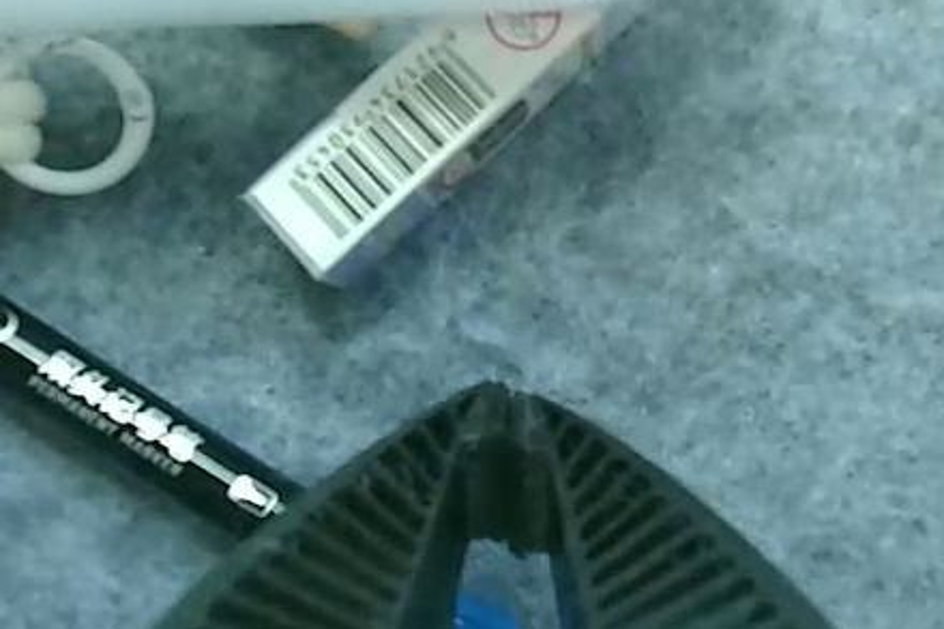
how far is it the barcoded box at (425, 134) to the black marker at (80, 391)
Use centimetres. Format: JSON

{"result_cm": 5.7}

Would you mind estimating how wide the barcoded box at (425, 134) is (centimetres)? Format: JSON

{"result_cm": 1.9}

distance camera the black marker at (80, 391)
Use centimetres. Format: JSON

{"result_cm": 12.7}

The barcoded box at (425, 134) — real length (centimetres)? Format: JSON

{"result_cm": 4.5}

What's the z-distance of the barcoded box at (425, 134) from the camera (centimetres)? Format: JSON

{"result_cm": 12.5}

